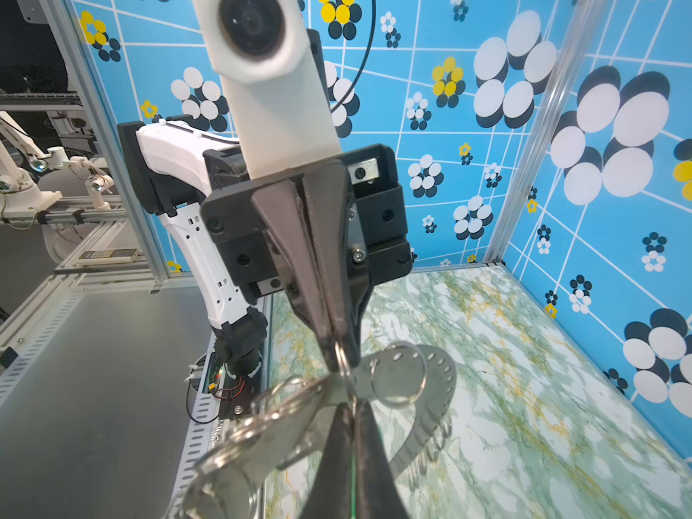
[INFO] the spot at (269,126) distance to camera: 11.6 cm
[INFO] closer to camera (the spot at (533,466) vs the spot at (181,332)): The spot at (533,466)
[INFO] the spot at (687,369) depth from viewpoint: 51.1 cm
